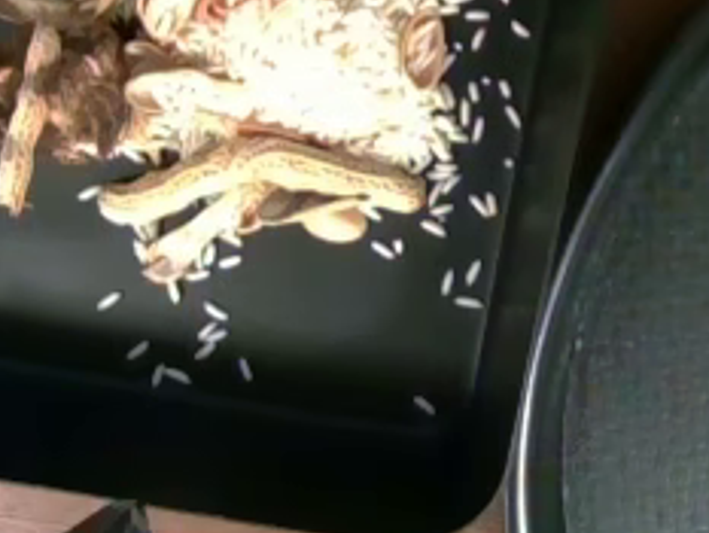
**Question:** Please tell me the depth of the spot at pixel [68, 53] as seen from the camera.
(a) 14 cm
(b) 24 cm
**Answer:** (b)

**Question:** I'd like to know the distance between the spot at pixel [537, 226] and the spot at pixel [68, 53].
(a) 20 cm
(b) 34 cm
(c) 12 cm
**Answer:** (c)

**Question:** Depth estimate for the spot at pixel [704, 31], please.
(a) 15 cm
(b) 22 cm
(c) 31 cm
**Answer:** (b)

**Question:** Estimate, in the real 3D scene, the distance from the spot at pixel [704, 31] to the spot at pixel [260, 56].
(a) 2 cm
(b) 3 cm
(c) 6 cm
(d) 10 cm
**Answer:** (d)

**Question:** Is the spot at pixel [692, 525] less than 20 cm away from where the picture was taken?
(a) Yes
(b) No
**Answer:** (b)

